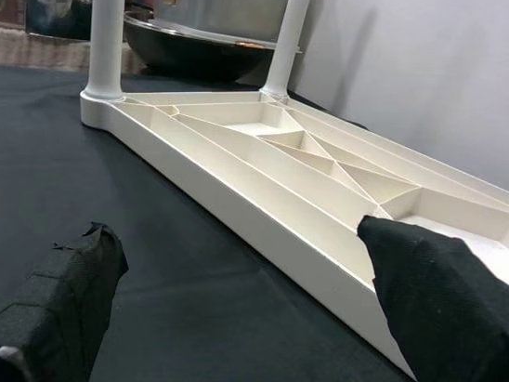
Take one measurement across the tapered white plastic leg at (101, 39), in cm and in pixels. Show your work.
Actual size ~ 3.3 cm
Edges: (91, 39), (122, 40)
Size in pixels = sqrt((122 - 91)**2 + (40 - 39)**2) = 31 px
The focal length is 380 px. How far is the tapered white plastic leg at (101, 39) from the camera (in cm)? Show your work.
Distance from the camera = focal length * actual size / size in pixels = 380 * 3.3 / 31 = 40.5 cm
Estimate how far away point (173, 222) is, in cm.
29.2
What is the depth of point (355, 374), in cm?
19.9
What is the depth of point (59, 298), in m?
0.067
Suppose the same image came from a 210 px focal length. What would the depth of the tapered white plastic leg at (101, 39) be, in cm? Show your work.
Distance from the camera = focal length * actual size / size in pixels = 210 * 3.3 / 31 = 22.4 cm
